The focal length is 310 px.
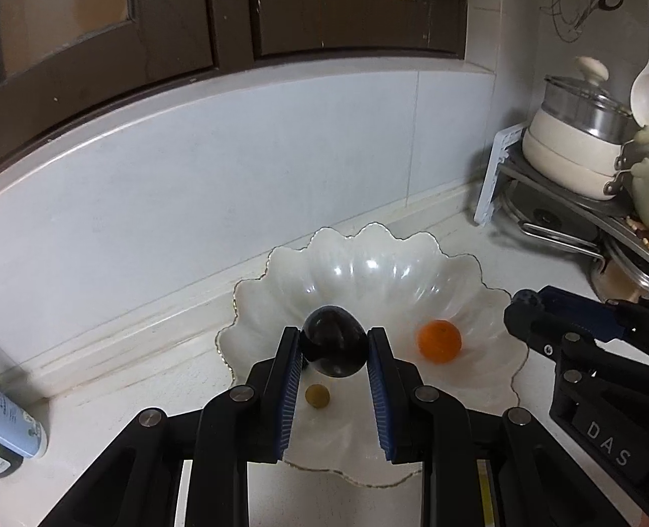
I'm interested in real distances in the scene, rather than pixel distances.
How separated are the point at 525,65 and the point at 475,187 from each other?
26.8 cm

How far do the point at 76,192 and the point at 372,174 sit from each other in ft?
1.075

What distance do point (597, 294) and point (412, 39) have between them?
18.86 inches

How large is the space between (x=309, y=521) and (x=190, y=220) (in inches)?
11.77

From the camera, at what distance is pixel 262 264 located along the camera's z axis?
35.7 cm

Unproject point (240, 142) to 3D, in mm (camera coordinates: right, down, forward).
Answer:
(-78, -110, 261)

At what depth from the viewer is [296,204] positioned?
1.107 ft

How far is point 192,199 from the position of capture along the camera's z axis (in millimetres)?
268

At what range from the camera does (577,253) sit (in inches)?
16.43

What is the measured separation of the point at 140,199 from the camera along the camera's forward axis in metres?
0.238

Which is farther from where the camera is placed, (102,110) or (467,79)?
(467,79)

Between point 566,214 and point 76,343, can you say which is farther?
point 566,214

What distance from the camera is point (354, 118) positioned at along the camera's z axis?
30.8 centimetres

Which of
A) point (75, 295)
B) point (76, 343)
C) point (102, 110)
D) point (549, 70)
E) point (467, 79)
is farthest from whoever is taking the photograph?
point (549, 70)

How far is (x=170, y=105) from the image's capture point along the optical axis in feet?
0.697

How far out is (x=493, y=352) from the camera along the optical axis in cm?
26.3

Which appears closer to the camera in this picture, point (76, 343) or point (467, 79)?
point (76, 343)

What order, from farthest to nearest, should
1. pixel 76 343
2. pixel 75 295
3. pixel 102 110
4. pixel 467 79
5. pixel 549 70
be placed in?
pixel 549 70, pixel 467 79, pixel 76 343, pixel 75 295, pixel 102 110

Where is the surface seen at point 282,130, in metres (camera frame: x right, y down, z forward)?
(-0.041, -0.127, 0.275)

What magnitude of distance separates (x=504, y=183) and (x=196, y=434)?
549 millimetres

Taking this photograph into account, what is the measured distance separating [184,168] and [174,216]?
0.049 meters

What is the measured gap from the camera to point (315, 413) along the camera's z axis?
0.265m

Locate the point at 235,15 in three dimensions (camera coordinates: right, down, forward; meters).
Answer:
(-0.093, -0.250, 0.230)
